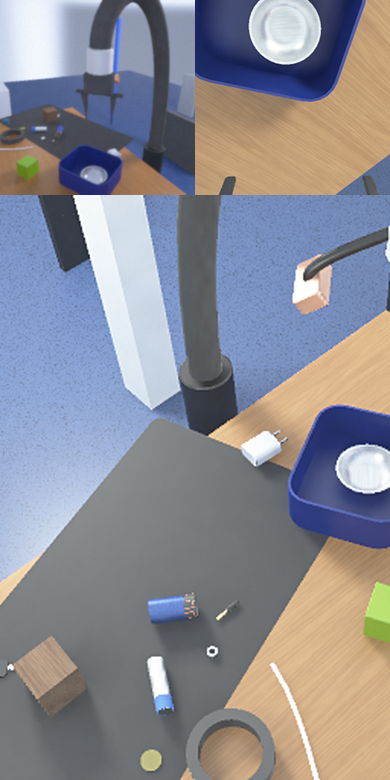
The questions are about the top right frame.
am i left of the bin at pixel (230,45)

No.

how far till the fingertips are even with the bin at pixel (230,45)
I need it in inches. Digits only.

9.2

